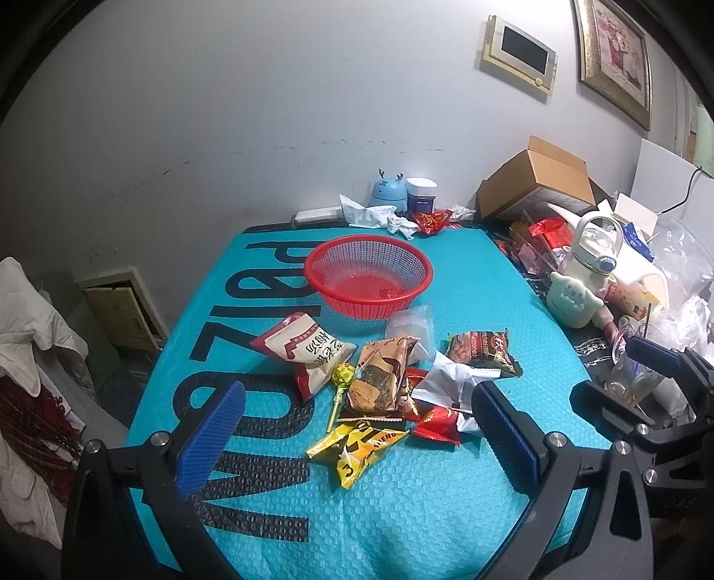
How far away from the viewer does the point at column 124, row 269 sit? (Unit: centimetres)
68
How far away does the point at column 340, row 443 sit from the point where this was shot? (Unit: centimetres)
21
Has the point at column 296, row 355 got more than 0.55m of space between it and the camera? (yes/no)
No.
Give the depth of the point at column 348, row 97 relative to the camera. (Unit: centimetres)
49
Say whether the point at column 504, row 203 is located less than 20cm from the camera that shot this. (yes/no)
No.
